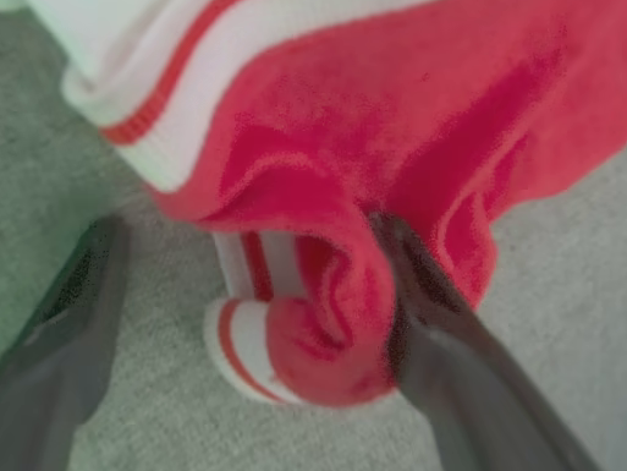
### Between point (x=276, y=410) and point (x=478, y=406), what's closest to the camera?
Point (x=478, y=406)

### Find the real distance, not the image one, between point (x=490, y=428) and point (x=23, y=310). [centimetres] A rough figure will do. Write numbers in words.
Eight centimetres

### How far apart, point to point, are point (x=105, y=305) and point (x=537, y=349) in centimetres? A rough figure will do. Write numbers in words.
Fourteen centimetres

